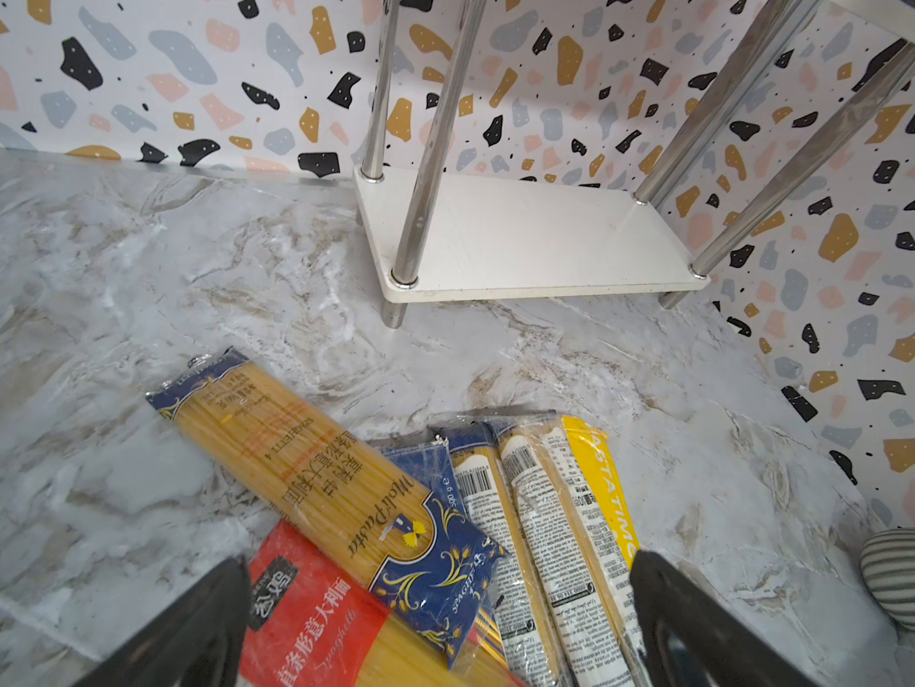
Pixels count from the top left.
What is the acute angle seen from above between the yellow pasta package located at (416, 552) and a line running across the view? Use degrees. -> 32
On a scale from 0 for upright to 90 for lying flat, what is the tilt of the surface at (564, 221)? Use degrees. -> 89
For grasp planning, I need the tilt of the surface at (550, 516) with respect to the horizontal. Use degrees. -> 13
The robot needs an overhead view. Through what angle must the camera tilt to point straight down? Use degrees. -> 42
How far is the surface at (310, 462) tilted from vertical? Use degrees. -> 76
